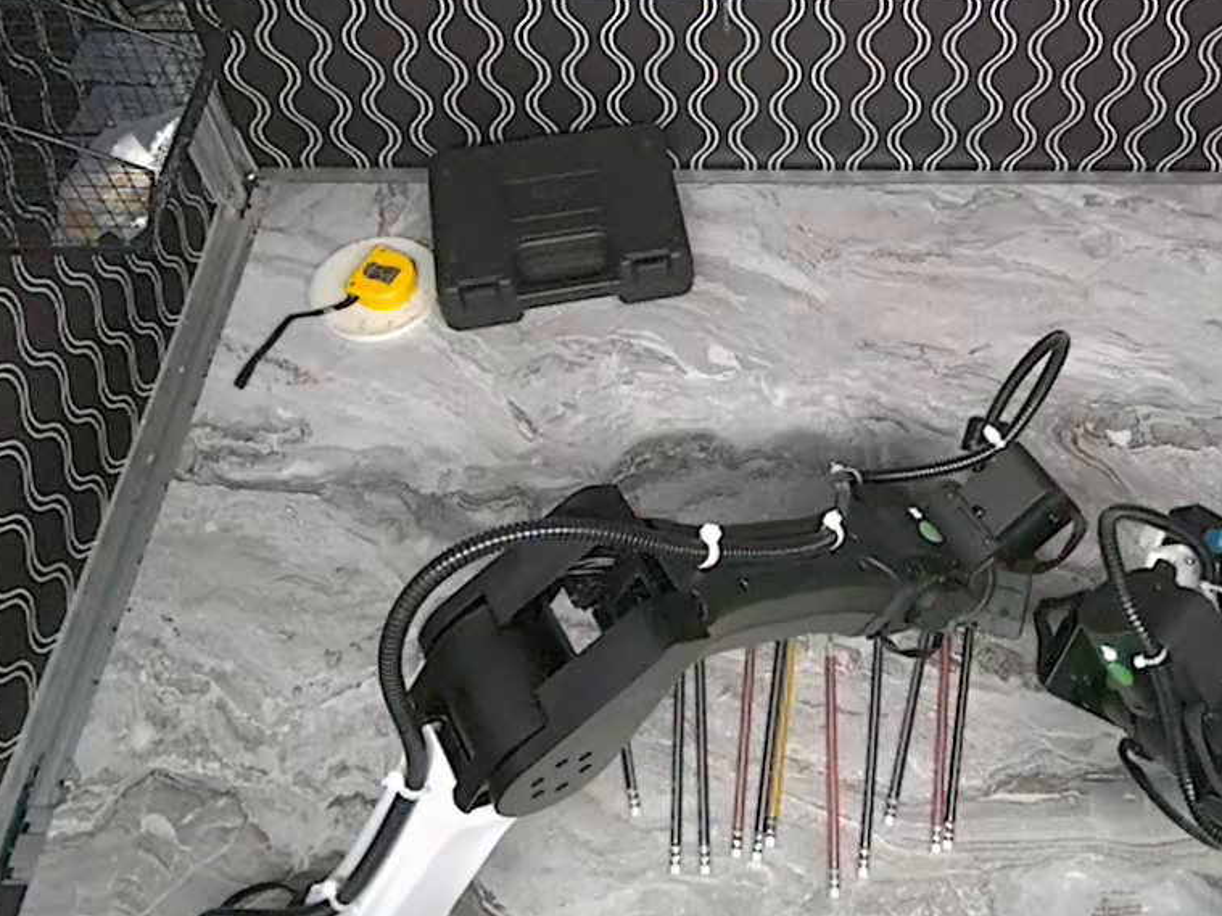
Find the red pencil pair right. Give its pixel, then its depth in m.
(947, 660), 0.912 m
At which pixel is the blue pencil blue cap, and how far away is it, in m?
(876, 688), 0.897 m
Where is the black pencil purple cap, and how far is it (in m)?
(960, 647), 0.917 m
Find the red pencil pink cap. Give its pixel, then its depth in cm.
(751, 659), 91.0 cm
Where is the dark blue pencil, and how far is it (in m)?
(772, 720), 0.879 m
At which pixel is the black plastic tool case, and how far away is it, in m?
(516, 222), 1.118 m
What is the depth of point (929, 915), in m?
0.801
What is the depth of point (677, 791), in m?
0.850
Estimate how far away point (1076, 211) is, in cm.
120.8
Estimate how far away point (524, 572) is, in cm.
54.8
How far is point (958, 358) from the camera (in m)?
1.090
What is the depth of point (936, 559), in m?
0.677
